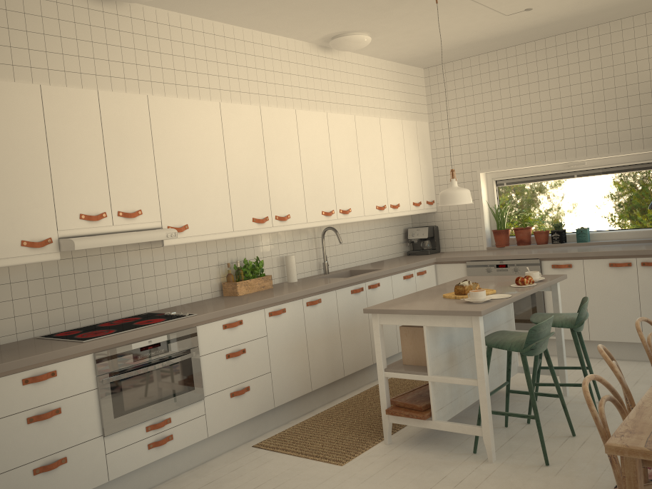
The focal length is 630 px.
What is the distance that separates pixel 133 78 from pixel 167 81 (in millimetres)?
264

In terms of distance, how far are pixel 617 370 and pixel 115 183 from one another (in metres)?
2.86

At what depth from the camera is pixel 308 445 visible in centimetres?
407

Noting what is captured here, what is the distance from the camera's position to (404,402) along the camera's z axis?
3.91 metres

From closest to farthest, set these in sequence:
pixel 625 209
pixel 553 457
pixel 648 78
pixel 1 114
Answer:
pixel 1 114, pixel 553 457, pixel 648 78, pixel 625 209

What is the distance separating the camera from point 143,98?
3956 millimetres

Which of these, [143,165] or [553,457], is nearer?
[553,457]

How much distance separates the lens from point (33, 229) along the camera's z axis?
3.38 metres

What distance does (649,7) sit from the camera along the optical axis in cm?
518

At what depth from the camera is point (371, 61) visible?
5945mm

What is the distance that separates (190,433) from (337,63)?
3348 millimetres

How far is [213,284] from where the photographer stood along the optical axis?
15.6 feet

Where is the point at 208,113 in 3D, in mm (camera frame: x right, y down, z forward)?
(-808, -904, 4357)

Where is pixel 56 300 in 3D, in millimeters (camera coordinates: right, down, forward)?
(-1609, 336, 3813)

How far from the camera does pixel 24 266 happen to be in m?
3.67

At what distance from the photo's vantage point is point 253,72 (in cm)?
472

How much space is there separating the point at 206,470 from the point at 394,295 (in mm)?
2409

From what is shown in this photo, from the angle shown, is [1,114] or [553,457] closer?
[1,114]

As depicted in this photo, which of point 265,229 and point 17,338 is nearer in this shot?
point 17,338

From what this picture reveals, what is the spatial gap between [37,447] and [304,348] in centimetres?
200

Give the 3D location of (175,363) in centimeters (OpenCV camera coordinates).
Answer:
(-89, 70, 376)

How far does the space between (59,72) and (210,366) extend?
193 centimetres

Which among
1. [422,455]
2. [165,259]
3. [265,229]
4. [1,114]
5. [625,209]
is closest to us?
[1,114]
